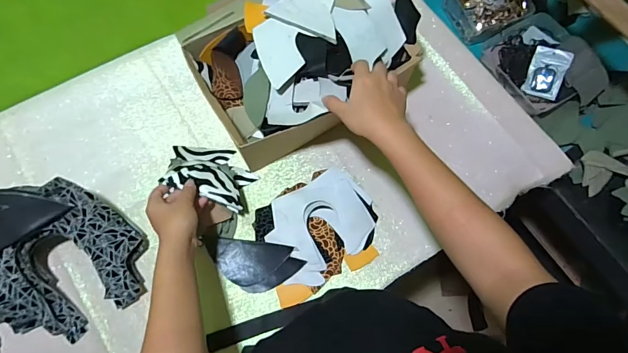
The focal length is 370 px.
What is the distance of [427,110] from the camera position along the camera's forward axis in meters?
0.657

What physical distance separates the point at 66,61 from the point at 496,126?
30.34 inches

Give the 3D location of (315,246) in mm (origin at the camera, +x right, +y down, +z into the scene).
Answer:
(3, 108, 571)

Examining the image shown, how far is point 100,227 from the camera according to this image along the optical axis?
1.790 ft

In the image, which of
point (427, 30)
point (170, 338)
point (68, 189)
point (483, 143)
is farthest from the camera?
point (427, 30)

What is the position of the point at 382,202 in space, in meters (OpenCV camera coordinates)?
(0.114, 0.043, 0.604)

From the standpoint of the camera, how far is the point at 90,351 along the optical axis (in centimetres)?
54.1

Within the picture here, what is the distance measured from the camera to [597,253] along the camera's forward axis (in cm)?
71.2

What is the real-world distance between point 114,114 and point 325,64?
0.393 m

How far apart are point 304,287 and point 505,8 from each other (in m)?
0.727

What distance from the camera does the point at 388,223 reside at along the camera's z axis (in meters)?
0.595

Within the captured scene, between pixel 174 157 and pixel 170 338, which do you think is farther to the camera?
pixel 174 157

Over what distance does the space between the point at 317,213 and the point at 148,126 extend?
0.334m

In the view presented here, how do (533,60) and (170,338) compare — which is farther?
(533,60)

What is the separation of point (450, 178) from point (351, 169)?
0.244m

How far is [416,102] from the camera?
0.666 m

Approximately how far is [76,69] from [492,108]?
0.759 m

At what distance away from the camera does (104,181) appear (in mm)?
629

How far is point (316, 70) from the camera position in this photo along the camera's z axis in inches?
21.12

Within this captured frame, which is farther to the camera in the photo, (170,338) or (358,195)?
(358,195)

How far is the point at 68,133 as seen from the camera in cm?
66.3

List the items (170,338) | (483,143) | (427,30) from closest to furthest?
1. (170,338)
2. (483,143)
3. (427,30)

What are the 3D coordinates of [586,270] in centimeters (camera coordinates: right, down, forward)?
(60.5, 20.8, 78.7)
